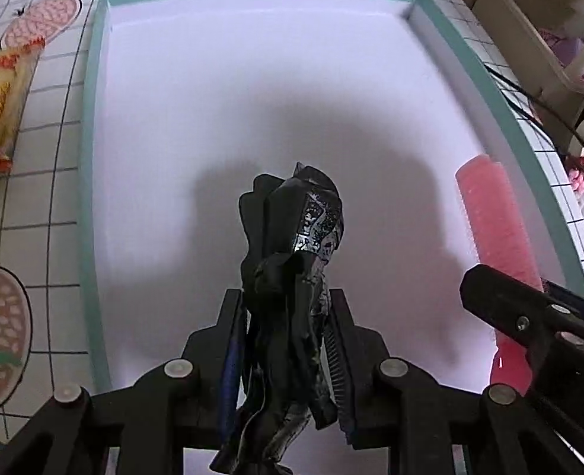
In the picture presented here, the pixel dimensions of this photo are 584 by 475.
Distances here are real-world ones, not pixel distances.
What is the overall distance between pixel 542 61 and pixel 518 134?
196 mm

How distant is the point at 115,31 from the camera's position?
183 mm

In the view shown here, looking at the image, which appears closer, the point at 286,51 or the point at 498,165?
the point at 498,165

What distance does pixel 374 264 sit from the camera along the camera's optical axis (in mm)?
163

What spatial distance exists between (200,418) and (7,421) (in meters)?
0.118

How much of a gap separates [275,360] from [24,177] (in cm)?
15.2

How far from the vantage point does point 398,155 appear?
186 millimetres

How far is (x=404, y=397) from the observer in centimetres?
7.0

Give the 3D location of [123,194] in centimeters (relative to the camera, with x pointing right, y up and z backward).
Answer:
(-7.6, 1.8, -15.1)

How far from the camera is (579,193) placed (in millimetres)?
222

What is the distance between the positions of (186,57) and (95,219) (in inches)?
4.27

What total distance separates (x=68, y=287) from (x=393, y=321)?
0.142 metres

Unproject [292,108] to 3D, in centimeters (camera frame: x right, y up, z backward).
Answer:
(0.1, 6.8, -18.4)

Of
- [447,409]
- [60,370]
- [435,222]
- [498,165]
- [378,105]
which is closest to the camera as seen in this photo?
[447,409]

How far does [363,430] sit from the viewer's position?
0.068 metres

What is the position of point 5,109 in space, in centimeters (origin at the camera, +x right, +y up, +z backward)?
(-14.7, 6.2, -13.5)

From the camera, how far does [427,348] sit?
15.3cm

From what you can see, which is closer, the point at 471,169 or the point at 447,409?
the point at 447,409

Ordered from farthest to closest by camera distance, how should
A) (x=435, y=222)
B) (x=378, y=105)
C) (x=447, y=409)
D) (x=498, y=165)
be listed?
(x=378, y=105)
(x=435, y=222)
(x=498, y=165)
(x=447, y=409)

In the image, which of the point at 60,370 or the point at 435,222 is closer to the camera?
the point at 60,370

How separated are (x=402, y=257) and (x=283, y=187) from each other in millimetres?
81

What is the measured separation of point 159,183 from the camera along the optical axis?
0.156m

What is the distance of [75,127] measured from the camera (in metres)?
0.160
